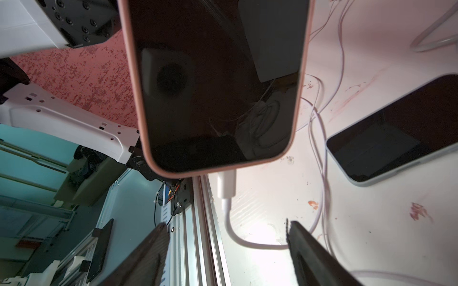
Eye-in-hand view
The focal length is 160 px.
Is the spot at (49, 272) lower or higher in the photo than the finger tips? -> Lower.
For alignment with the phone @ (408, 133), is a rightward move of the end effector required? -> Yes.
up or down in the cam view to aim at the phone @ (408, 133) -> Up.
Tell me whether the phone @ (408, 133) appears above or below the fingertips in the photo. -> Above.
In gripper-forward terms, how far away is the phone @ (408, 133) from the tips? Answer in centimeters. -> About 10.2cm.
